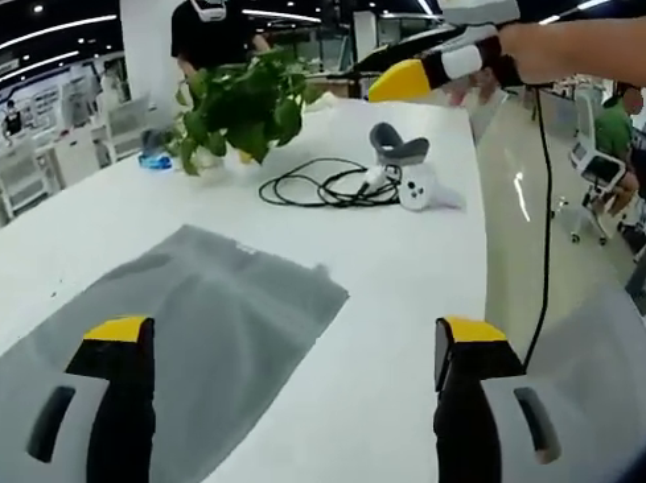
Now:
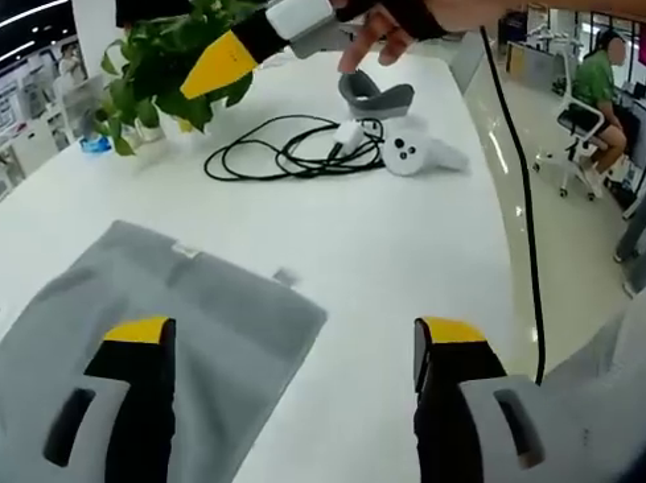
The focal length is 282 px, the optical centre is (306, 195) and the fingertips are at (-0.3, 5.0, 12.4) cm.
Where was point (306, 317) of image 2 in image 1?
[333, 294]
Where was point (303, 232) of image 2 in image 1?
[336, 243]
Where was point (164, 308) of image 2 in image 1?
[230, 285]
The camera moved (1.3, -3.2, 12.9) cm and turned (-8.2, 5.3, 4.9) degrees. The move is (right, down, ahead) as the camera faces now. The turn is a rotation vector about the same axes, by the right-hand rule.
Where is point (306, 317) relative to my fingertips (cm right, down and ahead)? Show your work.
Same point in image 1: (333, 294)
Lens distortion: small
Without the rotation = (333, 294) rotated by (8.2, -5.3, -4.9) degrees = (313, 249)
Parallax in y = 249 − 317 = -68 px
Pixels from centre = 249 − 195 = 54 px
Depth = (focal length × move down − pixels from centre × move ahead) ÷ parallax = (282 × (-3.2) − 54 × 12.9) ÷ (-68) = (-902.4 − 696.6) ÷ (-68) = -1599 ÷ (-68) = 23.5 cm
Right of the camera ≈ -0.1 cm
Down from the camera ≈ 10.9 cm
From the fingertips = (right, down, depth) − fingertips = (-0.1, 10.9, 23.5) − (-0.3, 5.0, 12.4) = (0.2, 5.9, 11.1) cm
Between the fingers? no
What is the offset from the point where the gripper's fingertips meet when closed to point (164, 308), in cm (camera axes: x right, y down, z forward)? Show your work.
Same point in image 1: (230, 285)
Lens distortion: too large to triangulate
Estimated depth ≈ 24.2 cm
Right of the camera ≈ -14.4 cm
Down from the camera ≈ 11.4 cm
From the fingertips = (right, down, depth) − fingertips = (-14.4, 11.4, 24.2) − (-0.3, 5.0, 12.4) = (-14.1, 6.4, 11.8) cm
Between the fingers? no
